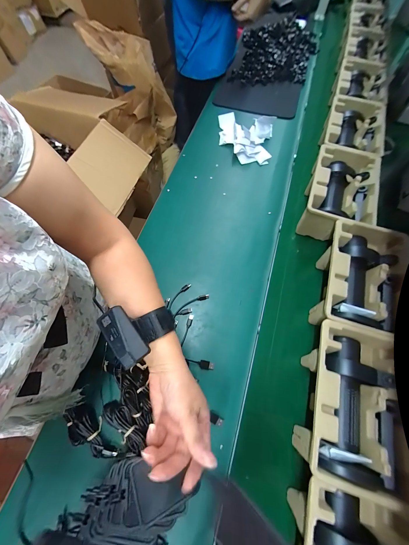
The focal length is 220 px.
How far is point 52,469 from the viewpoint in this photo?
1.260 ft

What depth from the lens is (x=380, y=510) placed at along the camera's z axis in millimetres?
312

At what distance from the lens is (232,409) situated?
1.395 feet

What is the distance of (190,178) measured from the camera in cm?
64.8

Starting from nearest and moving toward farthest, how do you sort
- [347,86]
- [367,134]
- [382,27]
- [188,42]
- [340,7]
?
1. [367,134]
2. [347,86]
3. [188,42]
4. [382,27]
5. [340,7]

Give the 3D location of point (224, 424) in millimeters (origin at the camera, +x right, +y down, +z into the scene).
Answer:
(38, 290, 411)

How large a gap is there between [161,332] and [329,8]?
1.914 m

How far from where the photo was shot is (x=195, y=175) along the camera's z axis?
2.133ft

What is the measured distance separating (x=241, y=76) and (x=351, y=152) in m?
0.613

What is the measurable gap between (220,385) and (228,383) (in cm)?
1.6

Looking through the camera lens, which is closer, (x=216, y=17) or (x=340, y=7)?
(x=216, y=17)

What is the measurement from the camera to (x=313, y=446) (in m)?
0.311

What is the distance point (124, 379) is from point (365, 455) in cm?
40.4

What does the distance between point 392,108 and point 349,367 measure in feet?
3.111

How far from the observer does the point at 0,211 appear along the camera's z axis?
0.152 meters

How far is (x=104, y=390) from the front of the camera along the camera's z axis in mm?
411

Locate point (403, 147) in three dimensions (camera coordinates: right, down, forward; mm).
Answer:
(750, -473, 811)

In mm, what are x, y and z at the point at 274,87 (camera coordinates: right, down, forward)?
(275, -726, 844)

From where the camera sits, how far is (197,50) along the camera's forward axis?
742mm

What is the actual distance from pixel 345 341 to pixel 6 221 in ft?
1.620

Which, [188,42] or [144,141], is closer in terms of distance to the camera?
[188,42]

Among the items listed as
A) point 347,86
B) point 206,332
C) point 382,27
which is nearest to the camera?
point 206,332

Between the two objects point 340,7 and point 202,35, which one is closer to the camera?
point 202,35
